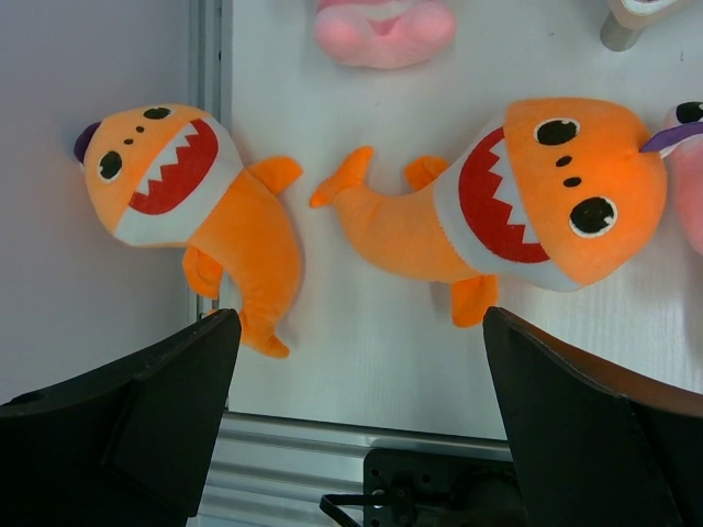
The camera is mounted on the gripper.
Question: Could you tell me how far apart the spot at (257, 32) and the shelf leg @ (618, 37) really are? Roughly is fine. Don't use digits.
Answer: Twenty-nine centimetres

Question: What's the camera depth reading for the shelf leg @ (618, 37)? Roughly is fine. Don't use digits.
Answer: Twenty-nine centimetres

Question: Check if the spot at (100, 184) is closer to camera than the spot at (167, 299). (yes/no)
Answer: Yes

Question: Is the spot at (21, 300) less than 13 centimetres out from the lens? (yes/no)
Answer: No

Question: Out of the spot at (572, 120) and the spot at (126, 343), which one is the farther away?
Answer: The spot at (126, 343)

